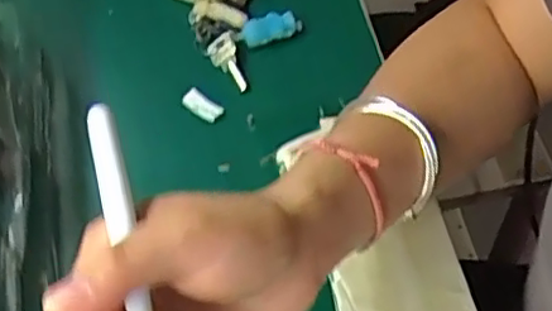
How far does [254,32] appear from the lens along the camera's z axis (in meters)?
0.470

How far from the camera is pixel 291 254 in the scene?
28.1cm

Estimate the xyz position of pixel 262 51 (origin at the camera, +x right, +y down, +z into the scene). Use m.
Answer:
(-0.009, -0.067, 0.471)

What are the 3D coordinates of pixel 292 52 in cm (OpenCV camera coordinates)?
(1.1, -6.7, 47.4)

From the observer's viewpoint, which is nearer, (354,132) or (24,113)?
(354,132)

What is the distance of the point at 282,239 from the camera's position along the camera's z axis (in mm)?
278

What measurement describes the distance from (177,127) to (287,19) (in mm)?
99

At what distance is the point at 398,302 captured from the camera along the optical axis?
0.379 metres

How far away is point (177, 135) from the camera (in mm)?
447

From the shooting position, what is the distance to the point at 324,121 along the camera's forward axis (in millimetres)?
434

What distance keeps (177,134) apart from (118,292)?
0.709 ft

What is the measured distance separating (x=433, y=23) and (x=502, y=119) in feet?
0.227

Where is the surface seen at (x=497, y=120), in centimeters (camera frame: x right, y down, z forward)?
(11.7, -1.8, 39.2)

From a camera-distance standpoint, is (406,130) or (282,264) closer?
(282,264)

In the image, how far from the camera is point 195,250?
251mm

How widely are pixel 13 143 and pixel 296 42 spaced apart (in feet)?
0.616

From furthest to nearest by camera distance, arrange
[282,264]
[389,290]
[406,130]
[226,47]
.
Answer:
1. [226,47]
2. [389,290]
3. [406,130]
4. [282,264]

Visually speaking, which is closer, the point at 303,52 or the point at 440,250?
the point at 440,250

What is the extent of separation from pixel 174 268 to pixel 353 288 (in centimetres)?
15.8

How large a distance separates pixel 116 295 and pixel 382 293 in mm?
181

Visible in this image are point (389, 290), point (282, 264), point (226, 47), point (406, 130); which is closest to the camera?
point (282, 264)

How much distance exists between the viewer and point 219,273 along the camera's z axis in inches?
10.20

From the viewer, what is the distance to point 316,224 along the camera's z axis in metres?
0.292
